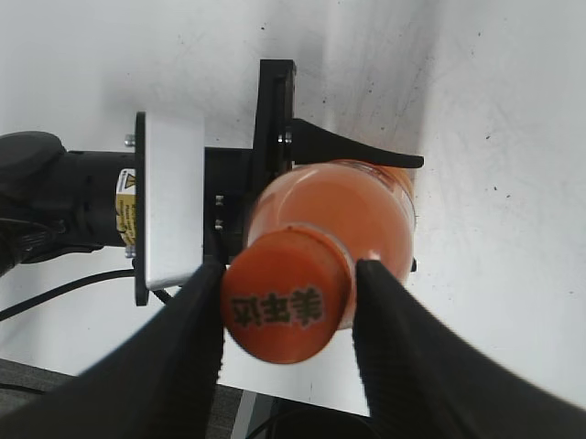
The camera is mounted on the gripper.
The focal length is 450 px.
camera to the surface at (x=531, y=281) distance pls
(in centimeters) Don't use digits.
Thirty-two centimetres
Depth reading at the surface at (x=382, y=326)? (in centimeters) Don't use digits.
Nine centimetres
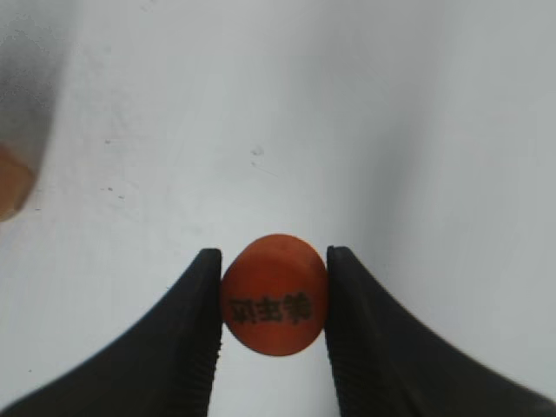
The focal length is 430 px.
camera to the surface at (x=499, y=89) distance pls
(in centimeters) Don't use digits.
Thirty-one centimetres
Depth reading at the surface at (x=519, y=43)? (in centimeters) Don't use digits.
Thirty-one centimetres
